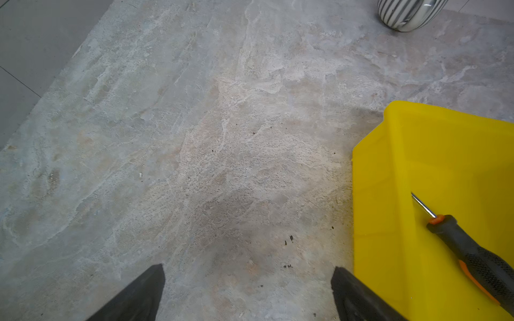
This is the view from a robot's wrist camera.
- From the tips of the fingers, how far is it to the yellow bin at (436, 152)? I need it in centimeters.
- 24.1 centimeters
